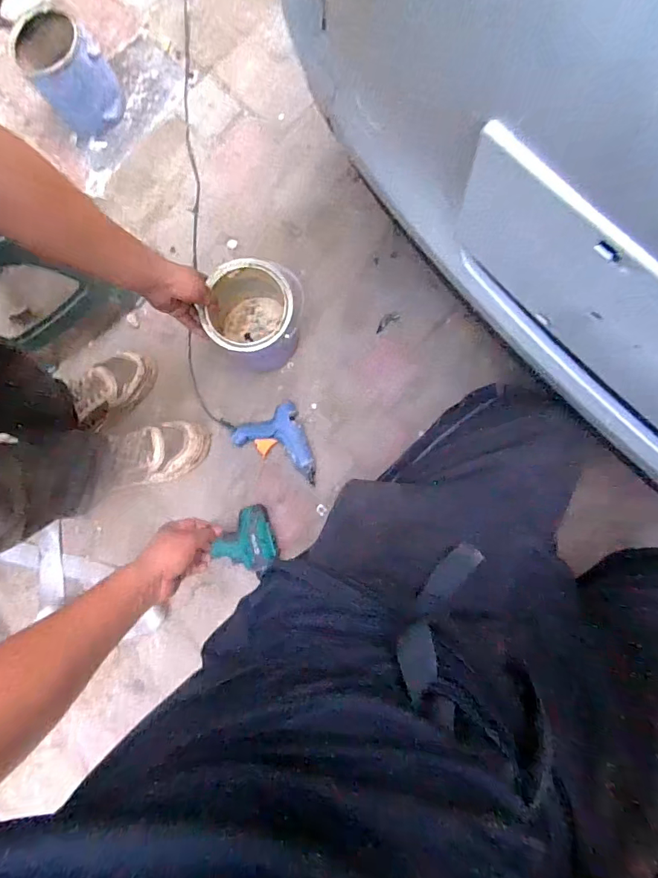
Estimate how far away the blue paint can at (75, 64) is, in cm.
90.9
